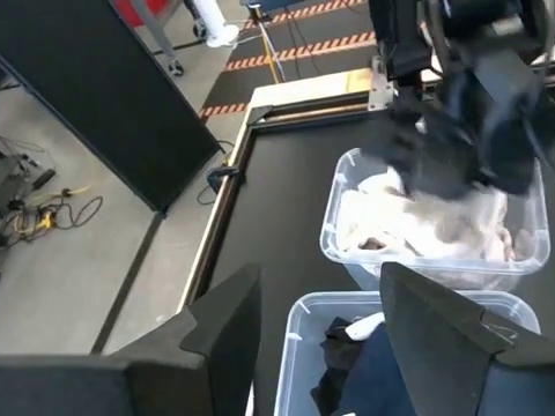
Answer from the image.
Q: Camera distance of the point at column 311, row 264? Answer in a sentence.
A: It's 65 centimeters away.
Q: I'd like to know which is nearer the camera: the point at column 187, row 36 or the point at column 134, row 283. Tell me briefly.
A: The point at column 134, row 283, I think.
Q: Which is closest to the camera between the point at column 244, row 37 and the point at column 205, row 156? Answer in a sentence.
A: The point at column 205, row 156 is in front.
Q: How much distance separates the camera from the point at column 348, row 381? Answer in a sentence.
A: That's 43 centimeters.
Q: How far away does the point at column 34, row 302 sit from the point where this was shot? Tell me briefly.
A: Close to 210 centimeters.
